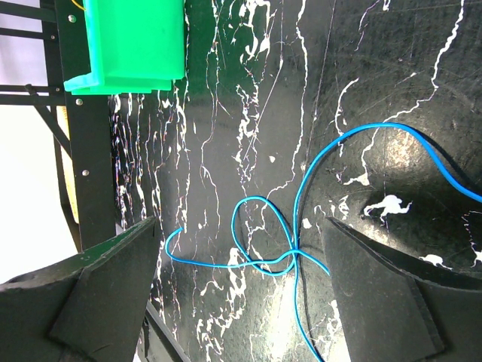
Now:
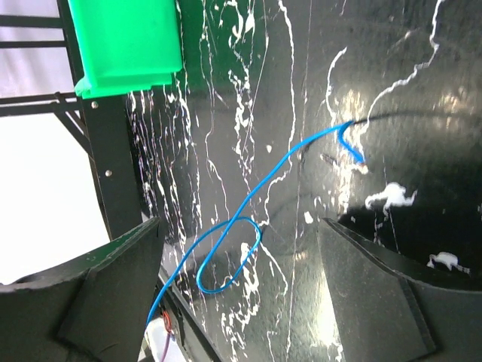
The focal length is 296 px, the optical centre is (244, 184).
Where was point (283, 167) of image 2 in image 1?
[285, 176]
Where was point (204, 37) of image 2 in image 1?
[213, 51]
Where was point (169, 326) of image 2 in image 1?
hidden
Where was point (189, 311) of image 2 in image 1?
[157, 319]
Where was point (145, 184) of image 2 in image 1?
[120, 187]
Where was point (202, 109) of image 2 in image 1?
[202, 117]
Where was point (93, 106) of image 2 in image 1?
[78, 103]
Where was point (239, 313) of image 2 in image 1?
[219, 318]
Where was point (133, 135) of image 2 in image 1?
[113, 136]
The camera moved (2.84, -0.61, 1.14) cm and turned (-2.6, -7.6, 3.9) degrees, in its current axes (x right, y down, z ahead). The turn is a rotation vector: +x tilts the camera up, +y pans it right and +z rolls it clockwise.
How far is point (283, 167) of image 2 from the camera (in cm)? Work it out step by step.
Same point in image 1: (285, 176)
Lens distortion: small
Without the rotation = (285, 176) rotated by (2.6, 7.6, -3.9) degrees = (325, 158)
Disparity in x = 325 - 283 = 42 px
Pixels from centre = 325 - 244 = 81 px
Depth = (focal length * move right - pixels from centre * move ahead) / disparity = (296 * 2.84 - 81 * 1.14) / 42 = (840.64 - 92.34) / 42 = 748.3 / 42 = 17.8 cm
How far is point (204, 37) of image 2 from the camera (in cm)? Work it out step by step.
Same point in image 1: (213, 51)
Lens distortion: small
Without the rotation = (213, 51) rotated by (2.6, 7.6, -3.9) degrees = (243, 37)
Disparity in x = 243 - 204 = 39 px
Pixels from centre = 243 - 244 = -1 px
Depth = (focal length * move right - pixels from centre * move ahead) / disparity = (296 * 2.84 - (-1) * 1.14) / 39 = (840.64 - (-1.14)) / 39 = 841.78 / 39 = 21.6 cm
